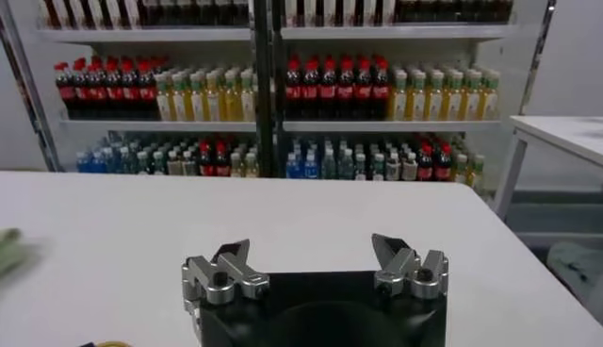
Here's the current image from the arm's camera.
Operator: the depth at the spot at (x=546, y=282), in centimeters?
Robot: 37.7 cm
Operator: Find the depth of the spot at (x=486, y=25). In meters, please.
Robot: 1.161 m
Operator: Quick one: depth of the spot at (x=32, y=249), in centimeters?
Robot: 43.2 cm
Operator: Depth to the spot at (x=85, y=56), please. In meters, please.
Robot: 1.570 m
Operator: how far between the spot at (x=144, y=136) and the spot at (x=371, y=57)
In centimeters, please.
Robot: 119.1 cm
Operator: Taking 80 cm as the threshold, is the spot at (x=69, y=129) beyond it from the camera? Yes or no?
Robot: yes
